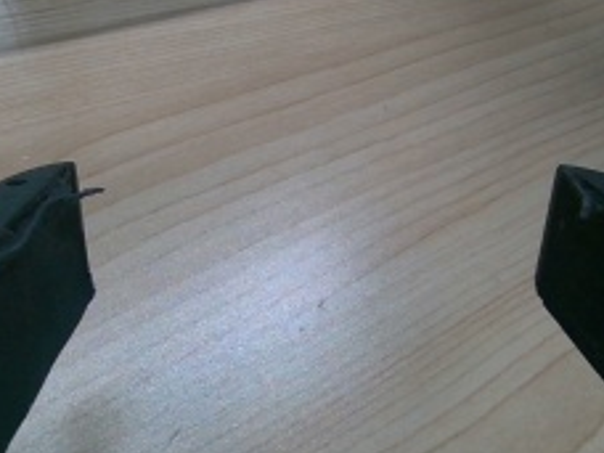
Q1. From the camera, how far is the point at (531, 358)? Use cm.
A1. ~16.5 centimetres

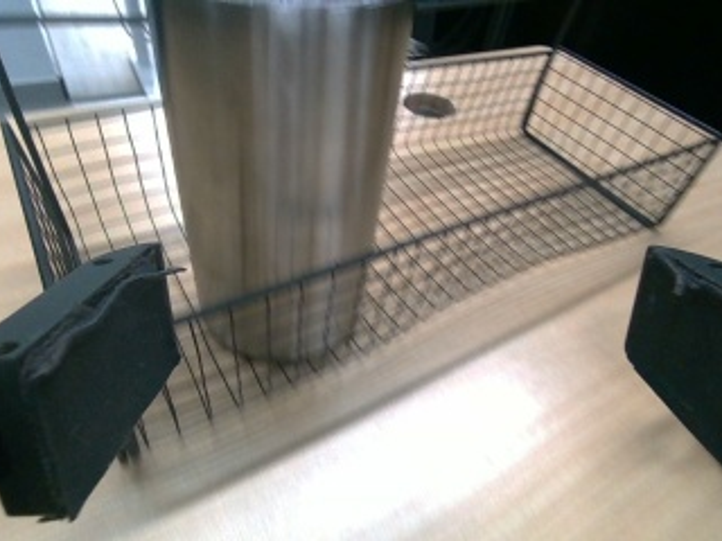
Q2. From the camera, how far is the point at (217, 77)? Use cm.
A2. ~15.0 centimetres

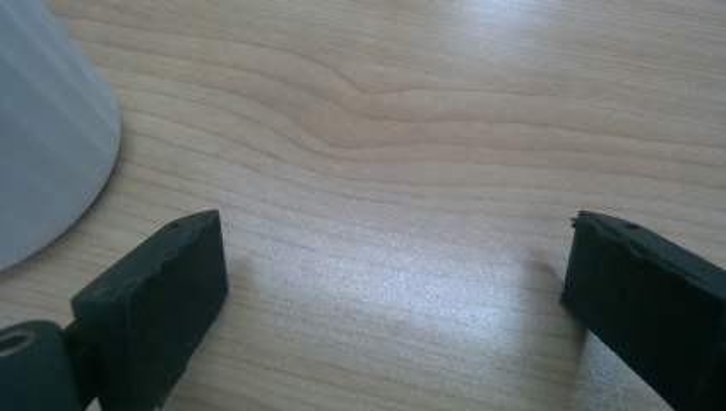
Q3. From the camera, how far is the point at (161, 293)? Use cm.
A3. ~6.2 centimetres

